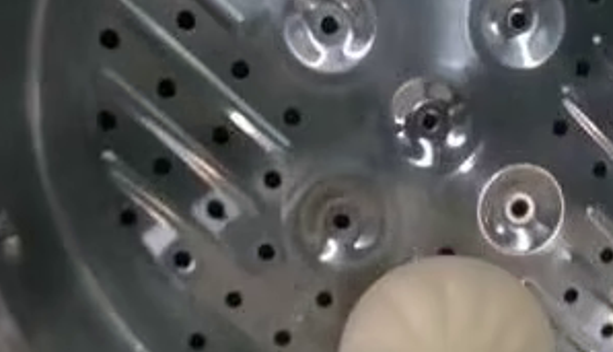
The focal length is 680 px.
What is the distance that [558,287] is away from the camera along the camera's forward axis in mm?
267

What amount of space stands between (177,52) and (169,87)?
13 mm

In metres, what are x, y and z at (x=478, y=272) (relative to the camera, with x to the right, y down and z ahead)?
(0.061, 0.034, 0.234)

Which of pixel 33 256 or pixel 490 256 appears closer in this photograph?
pixel 33 256

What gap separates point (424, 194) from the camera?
26.5 cm

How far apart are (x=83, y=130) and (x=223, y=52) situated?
5.7 centimetres

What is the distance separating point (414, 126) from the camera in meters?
0.263

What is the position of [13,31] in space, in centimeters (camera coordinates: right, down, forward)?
(-9.0, -4.4, 23.8)

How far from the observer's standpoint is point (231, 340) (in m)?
0.276

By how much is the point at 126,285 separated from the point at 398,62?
0.133 m

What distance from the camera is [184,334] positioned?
0.903 feet

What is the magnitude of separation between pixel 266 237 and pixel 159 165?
0.155 feet

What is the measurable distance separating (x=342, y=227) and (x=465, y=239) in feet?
0.163

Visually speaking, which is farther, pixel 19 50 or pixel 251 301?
pixel 251 301

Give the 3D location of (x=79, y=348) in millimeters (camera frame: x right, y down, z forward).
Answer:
(-74, 58, 237)

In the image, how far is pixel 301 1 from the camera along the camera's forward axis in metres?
0.258

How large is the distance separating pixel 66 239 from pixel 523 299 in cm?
16.4

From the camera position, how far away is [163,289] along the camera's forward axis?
27.3cm

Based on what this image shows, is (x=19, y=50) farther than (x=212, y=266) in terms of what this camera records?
No

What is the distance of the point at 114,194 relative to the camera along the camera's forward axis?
26.6 centimetres

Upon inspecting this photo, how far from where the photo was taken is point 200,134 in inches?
10.39
